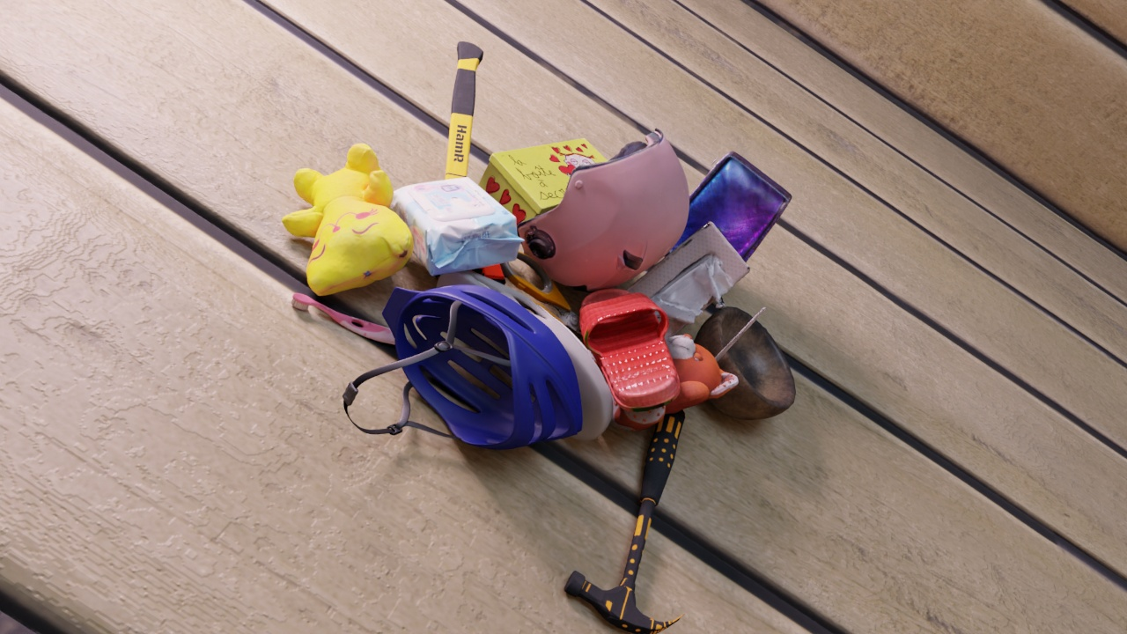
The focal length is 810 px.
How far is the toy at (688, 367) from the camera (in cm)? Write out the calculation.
Edge pixels: (690, 335), (620, 425)
Real span parallel to the image plane ≈ 13.9 cm
Apparent span = √((690 − 620)² + (425 − 335)²) = 114 px
Distance from the camera = focal length × real span / apparent span = 810 × 13.9 / 114 = 98.8 cm
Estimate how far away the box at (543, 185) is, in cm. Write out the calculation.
Edge pixels: (508, 210), (586, 139)
Real span parallel to the image plane ≈ 16.1 cm
Apparent span = √((586 − 508)² + (210 − 139)²) = 105 px
Distance from the camera = focal length × real span / apparent span = 810 × 16.1 / 105 = 124.2 cm
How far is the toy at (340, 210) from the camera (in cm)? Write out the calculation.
Edge pixels: (305, 168), (356, 288)
Real span parallel to the image plane ≈ 15.5 cm
Apparent span = √((356 − 305)² + (288 − 168)²) = 130 px
Distance from the camera = focal length × real span / apparent span = 810 × 15.5 / 130 = 96.6 cm
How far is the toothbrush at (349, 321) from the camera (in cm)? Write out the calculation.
Edge pixels: (291, 299), (394, 339)
Real span parallel to the image plane ≈ 12.3 cm
Apparent span = √((394 − 291)² + (339 − 299)²) = 110 px
Distance from the camera = focal length × real span / apparent span = 810 × 12.3 / 110 = 90.6 cm
